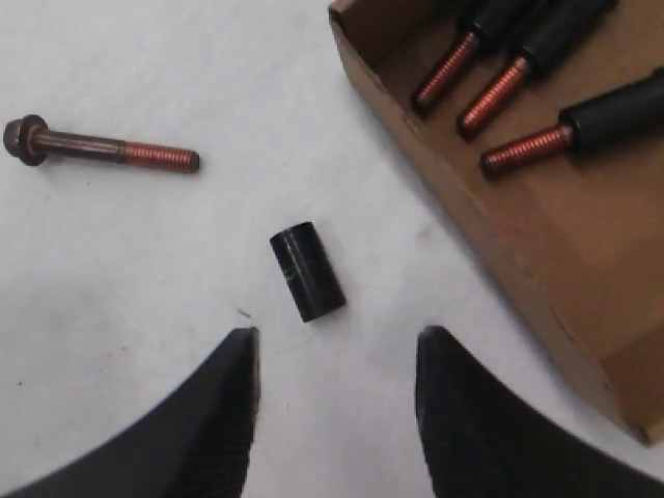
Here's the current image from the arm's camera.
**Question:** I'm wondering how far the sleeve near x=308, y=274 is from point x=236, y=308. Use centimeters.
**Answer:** 3.8 cm

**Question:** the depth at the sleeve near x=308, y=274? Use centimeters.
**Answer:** 18.8 cm

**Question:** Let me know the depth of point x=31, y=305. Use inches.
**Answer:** 8.4 in

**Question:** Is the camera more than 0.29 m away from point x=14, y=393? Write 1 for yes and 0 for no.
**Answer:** 0

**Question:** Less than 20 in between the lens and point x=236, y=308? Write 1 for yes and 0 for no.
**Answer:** 1

